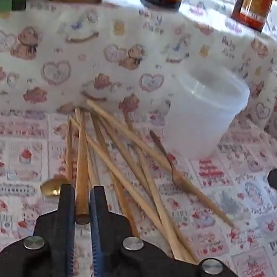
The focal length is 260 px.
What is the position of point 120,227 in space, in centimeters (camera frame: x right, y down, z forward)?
(-0.6, 3.2, 9.1)

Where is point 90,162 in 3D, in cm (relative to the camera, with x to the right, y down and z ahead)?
(-5.3, 2.7, 28.8)

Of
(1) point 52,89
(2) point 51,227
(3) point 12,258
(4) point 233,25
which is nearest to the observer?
(3) point 12,258

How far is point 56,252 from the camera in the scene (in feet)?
0.23

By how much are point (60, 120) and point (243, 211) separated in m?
0.26

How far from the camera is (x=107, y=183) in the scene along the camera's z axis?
0.890 ft

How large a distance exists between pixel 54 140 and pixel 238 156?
26.6 cm

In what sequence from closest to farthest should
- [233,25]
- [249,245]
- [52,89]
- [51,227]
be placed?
[51,227]
[249,245]
[52,89]
[233,25]

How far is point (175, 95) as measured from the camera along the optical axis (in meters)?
0.32

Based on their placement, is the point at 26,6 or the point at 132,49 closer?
the point at 26,6

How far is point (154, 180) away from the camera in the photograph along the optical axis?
0.968 ft

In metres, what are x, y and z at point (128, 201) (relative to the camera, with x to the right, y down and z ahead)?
(-0.009, 0.064, 0.261)

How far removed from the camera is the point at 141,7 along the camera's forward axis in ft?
0.97

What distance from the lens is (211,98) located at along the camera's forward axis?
0.907ft

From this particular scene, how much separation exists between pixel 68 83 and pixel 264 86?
0.36m

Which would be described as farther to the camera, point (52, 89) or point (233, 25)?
point (233, 25)

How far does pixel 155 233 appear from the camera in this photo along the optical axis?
0.790 ft

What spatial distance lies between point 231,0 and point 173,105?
0.29 m

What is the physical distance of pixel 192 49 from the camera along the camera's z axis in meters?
0.34

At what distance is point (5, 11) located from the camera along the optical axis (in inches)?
8.61

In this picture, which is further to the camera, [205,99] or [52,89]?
[52,89]

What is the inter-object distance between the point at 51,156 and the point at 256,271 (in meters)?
0.26
